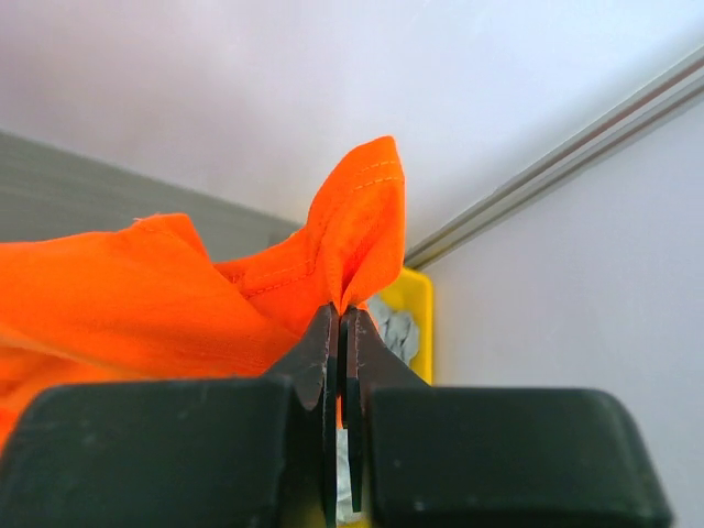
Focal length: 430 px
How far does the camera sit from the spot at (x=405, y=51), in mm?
411 mm.

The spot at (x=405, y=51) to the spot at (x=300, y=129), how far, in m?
0.155 m.

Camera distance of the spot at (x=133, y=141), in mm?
533 mm.

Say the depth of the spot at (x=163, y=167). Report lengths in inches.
22.8 in.

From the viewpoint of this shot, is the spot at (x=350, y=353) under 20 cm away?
Yes.

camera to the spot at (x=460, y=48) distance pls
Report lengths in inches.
16.1 in.

